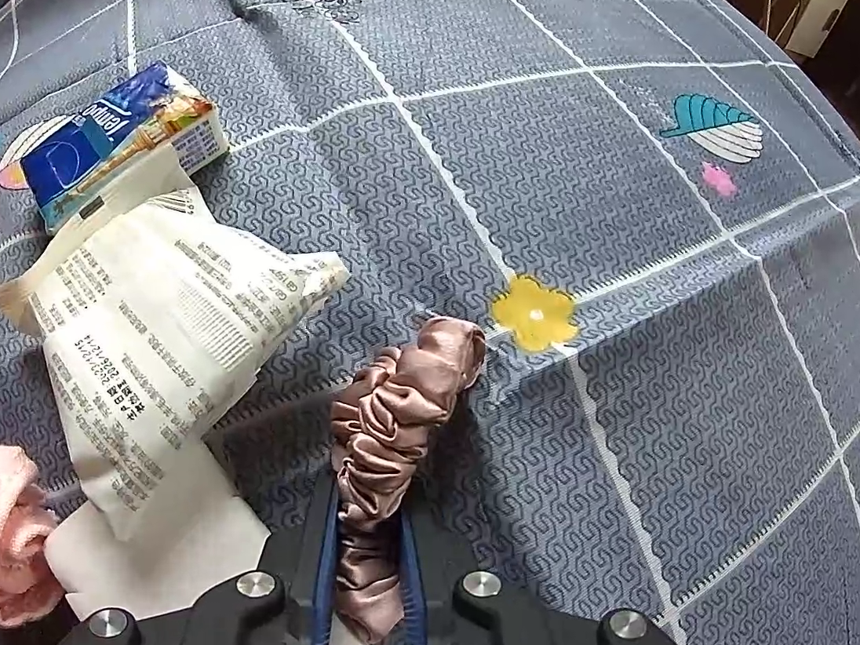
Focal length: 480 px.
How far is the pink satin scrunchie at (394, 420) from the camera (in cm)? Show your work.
Real size ≈ 7.1 cm
Edge pixels: (337, 605), (428, 320)
Apparent size = √((428 − 337)² + (605 − 320)²) = 299 px
Distance from the camera = focal length × real size / apparent size = 480 × 7.1 / 299 = 11.4 cm
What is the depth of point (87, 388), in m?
0.099
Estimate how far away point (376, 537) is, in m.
0.105
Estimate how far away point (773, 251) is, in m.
0.145
